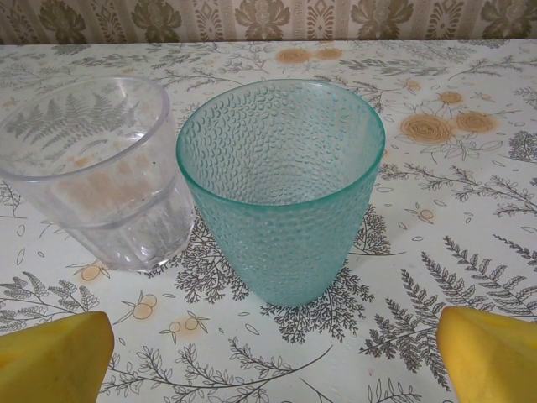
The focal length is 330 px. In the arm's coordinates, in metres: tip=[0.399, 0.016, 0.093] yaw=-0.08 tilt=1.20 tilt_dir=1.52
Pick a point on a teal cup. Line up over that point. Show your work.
Teal cup: pixel (281, 185)
Going straight down, the gripper lands at: (287, 396)
Offset right in the picture ≈ 0.004 m
Offset up in the picture ≈ 0.094 m
Picture right, in the arm's axes = (cos(yaw), sin(yaw)) = (cos(-0.08), sin(-0.08)) = (0.997, -0.080)
Picture up, in the arm's axes = (-sin(yaw), cos(yaw)) = (0.080, 0.997)
Move = offset right · picture right + offset up · picture up = 0.004 · (0.997, -0.080) + 0.094 · (0.080, 0.997) = (0.012, 0.093) m
Goal = tip + move = (0.399, 0.016) + (0.012, 0.093) = (0.411, 0.109) m
Length of the move = √(0.012² + 0.093²) = 0.094 m
Lined up before moving (within 0.02 m)? 0.094 ≥ 0.02, so no
